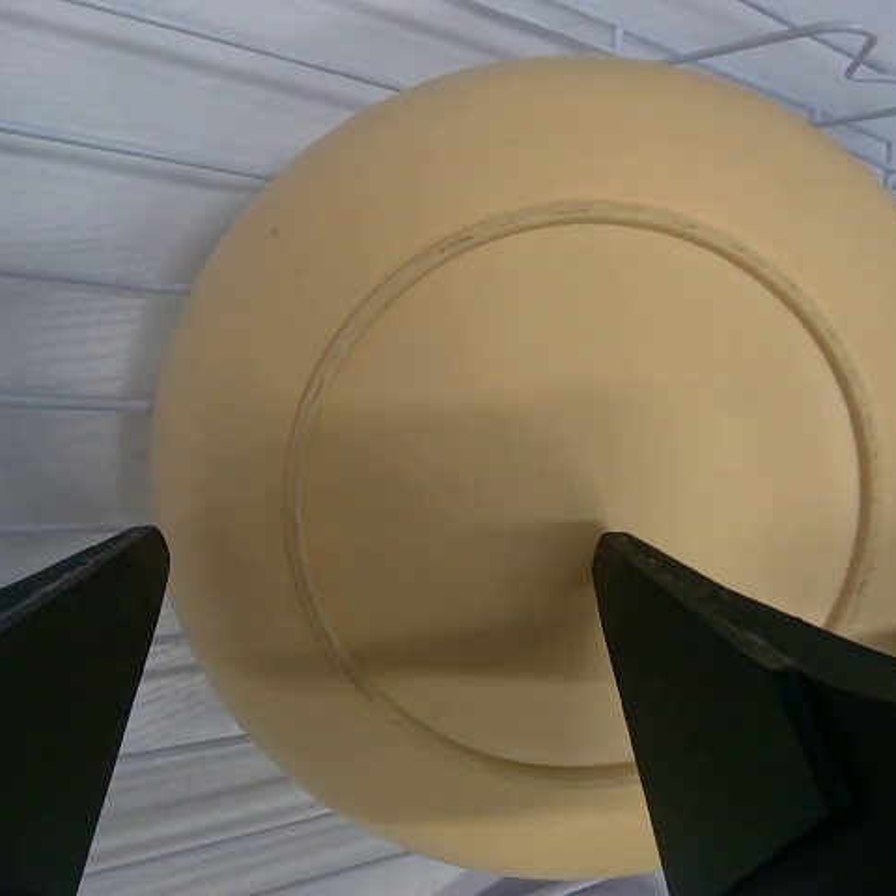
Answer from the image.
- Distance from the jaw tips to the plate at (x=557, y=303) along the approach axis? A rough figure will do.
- 3 centimeters
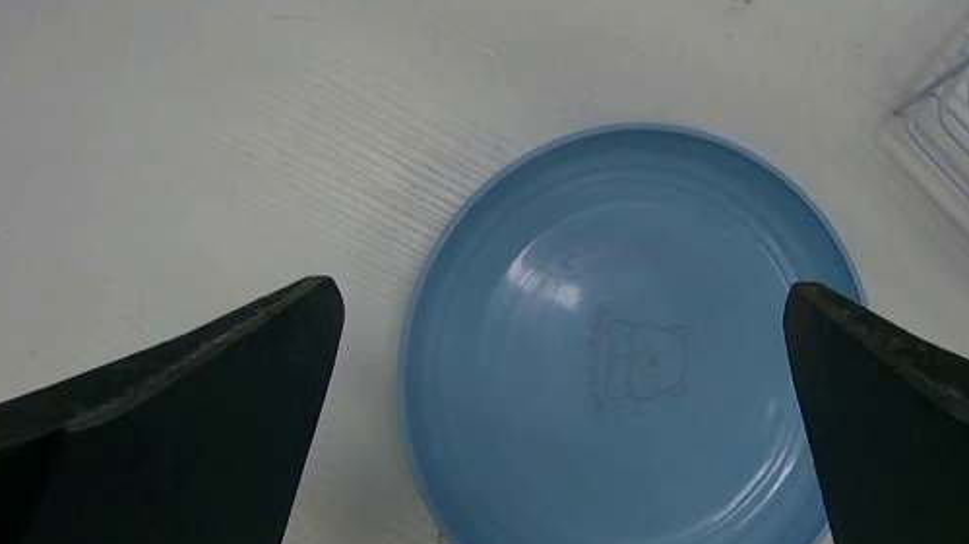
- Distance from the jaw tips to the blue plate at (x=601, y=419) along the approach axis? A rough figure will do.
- 5 centimeters
